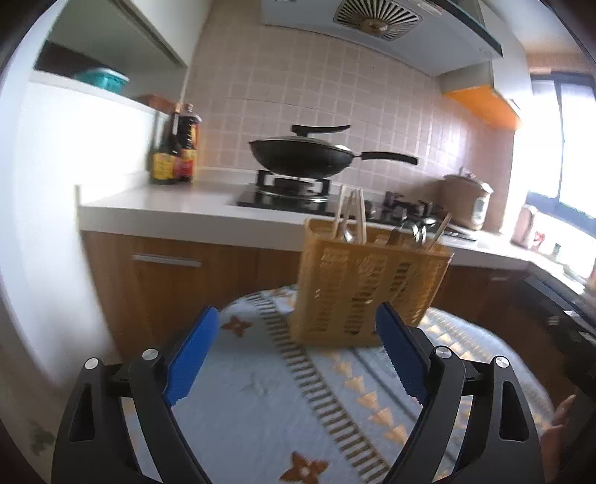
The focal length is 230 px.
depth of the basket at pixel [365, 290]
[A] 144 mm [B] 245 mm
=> B
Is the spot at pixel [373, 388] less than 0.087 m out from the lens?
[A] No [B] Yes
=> A
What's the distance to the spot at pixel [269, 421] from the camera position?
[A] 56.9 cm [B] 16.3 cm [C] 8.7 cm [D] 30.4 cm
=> B
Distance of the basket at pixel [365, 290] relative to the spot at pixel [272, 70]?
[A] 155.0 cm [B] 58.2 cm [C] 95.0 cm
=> C
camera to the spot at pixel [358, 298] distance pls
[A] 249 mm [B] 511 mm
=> A
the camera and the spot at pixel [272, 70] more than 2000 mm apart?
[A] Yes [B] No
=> B
